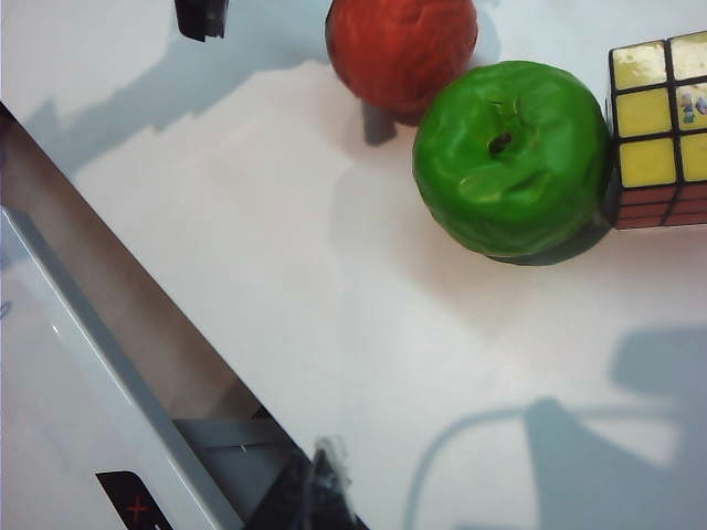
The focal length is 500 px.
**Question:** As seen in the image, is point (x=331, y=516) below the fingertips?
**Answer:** Yes.

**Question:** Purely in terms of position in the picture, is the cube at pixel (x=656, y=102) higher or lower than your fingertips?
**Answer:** The cube at pixel (x=656, y=102) is higher in the picture.

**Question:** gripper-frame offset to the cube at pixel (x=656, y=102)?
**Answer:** Move the gripper 11.2 cm right, 3.7 cm up and 12.3 cm forward.

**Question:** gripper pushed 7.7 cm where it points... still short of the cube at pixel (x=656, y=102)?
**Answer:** Yes.

